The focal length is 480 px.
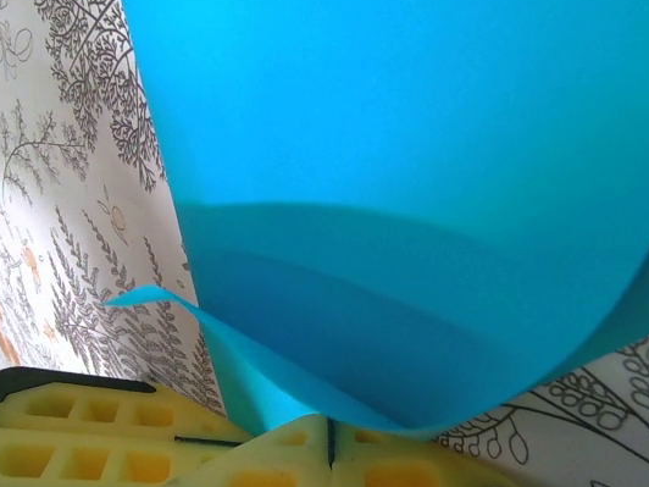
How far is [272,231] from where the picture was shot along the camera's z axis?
0.291ft

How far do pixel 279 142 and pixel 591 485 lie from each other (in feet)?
0.219

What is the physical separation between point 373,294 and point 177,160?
0.189 feet

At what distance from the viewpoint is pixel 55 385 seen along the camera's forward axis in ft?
0.400

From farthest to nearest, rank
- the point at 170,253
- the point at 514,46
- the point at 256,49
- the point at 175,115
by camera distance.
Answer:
the point at 170,253, the point at 175,115, the point at 256,49, the point at 514,46

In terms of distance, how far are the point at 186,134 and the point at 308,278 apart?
1.66 inches

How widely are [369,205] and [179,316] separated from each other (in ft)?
0.264

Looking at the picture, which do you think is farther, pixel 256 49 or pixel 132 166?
pixel 132 166

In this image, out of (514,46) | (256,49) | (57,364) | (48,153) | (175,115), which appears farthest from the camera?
(57,364)

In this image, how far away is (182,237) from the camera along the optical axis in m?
0.115

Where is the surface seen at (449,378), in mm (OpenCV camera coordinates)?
(18, 20, 69)

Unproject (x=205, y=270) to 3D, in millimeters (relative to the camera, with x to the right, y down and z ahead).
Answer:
(-28, 6, 111)

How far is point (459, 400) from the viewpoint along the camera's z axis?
69 mm

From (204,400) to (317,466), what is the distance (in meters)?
0.077

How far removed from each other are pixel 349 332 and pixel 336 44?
0.045 m

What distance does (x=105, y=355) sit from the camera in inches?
7.60

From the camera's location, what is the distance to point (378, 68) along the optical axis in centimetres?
6.3

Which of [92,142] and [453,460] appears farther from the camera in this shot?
[92,142]

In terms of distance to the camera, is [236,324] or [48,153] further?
[48,153]

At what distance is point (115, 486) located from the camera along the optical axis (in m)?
0.092

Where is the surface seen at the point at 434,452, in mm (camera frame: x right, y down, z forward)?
(17, 32, 72)

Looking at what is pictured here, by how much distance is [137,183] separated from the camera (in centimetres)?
12.5

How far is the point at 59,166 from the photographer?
16.4cm
